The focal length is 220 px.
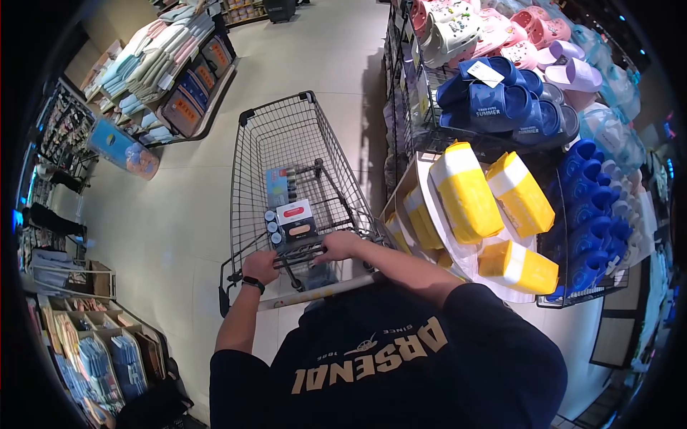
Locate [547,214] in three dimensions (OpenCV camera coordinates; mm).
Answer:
(498, -3, 394)

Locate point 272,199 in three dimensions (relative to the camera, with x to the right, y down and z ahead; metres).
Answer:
(-0.390, -0.082, 1.025)

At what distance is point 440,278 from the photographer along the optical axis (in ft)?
1.256

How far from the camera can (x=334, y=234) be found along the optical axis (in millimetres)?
548

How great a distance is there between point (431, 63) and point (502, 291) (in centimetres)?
72.8

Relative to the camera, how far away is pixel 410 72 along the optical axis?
77.0 centimetres

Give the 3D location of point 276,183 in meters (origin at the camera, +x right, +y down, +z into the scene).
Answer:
(-0.370, -0.161, 1.030)

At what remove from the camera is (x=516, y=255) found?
375mm

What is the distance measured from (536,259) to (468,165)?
0.280 meters

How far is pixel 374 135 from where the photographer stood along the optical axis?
1580 mm

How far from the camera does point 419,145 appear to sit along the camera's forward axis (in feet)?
2.379

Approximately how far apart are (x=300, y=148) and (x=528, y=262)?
42.65 inches

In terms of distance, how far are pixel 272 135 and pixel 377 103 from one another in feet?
3.235

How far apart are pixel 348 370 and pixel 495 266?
1.232 feet

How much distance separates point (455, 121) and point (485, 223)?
0.926ft

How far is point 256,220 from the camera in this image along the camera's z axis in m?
0.863

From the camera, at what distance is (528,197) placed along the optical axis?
408 millimetres

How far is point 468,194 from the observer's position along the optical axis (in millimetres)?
411
